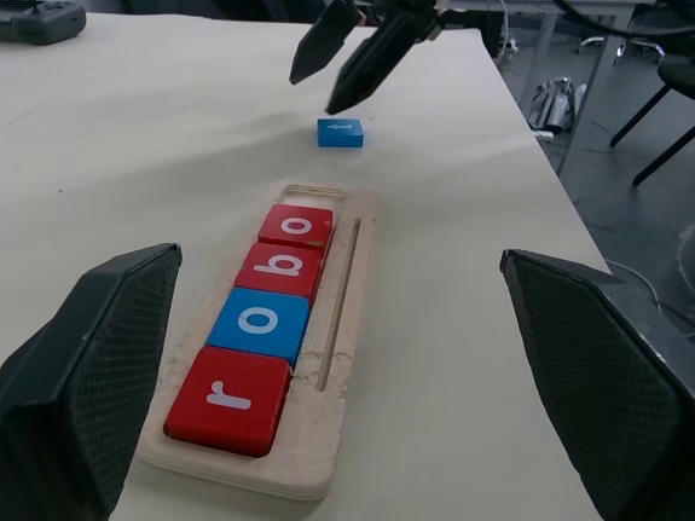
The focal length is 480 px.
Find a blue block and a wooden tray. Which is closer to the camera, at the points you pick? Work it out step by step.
Blue block: at (258, 322), depth ≈ 16.5 cm
Wooden tray: at (296, 472), depth ≈ 12.6 cm
Depths: 12.6 < 16.5
Closer to the camera: wooden tray
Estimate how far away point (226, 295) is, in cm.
18.3
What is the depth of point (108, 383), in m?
0.066
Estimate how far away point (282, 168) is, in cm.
29.2
